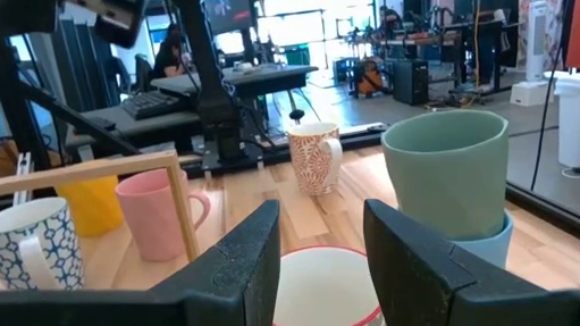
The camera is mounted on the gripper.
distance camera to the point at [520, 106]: 4112 millimetres
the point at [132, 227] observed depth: 461 millimetres
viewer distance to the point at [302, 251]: 260 millimetres
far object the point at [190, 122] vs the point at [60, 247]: the point at [190, 122]
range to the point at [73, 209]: 540 millimetres
